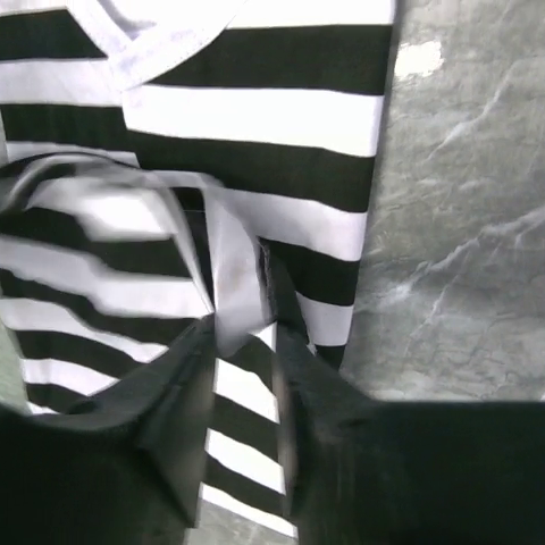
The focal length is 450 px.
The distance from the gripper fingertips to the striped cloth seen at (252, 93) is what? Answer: 8.1 centimetres
